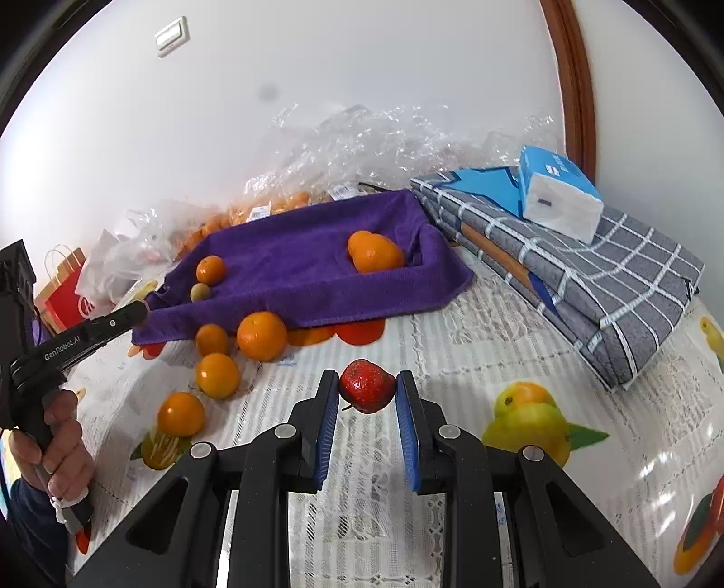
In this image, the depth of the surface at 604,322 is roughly 12.2 cm.
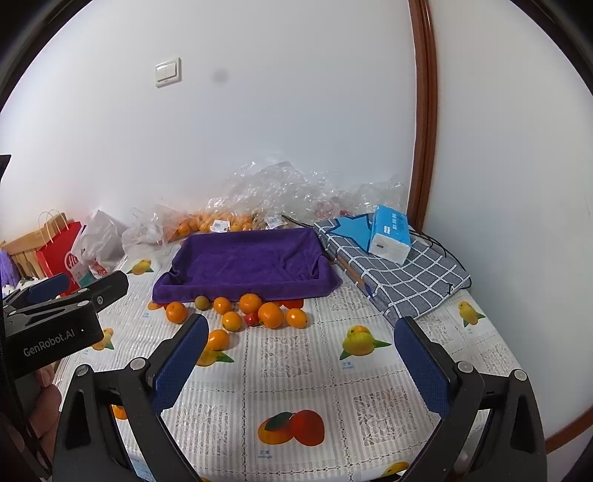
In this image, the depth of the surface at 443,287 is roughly 39.6 cm.
